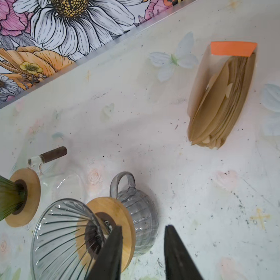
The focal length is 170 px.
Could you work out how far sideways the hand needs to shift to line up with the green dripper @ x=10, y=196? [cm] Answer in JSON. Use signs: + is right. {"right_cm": -21.8}
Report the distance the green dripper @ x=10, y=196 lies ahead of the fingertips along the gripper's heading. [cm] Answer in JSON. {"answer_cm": 15.0}
